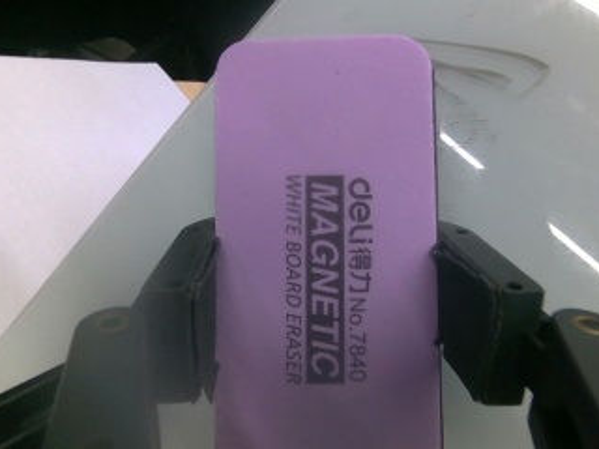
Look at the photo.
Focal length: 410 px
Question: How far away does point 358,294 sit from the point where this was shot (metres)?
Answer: 0.086

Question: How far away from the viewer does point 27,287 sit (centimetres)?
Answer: 24.8

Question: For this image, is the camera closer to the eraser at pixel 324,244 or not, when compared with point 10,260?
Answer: yes

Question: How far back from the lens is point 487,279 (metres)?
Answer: 0.071

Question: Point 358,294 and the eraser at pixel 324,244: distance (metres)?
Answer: 0.013

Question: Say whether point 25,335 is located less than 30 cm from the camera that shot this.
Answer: yes

